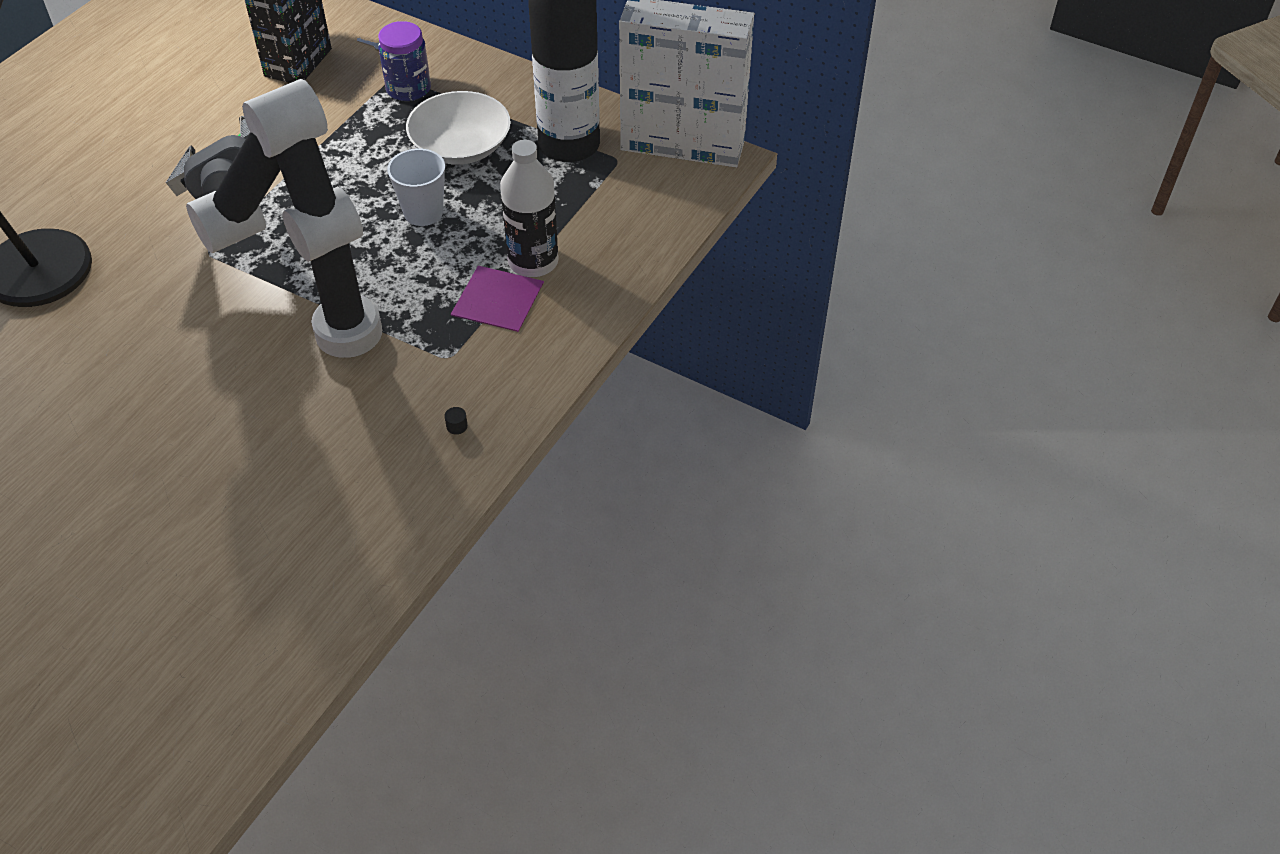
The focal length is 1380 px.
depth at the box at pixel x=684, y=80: 1.83 meters
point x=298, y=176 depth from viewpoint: 1.52 meters
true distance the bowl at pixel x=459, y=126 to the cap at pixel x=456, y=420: 0.56 meters
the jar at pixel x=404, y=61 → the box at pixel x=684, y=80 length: 0.42 meters
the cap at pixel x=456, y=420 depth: 1.62 meters
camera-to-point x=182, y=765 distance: 1.37 meters
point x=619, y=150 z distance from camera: 1.95 meters
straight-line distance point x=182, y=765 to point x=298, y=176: 0.63 meters
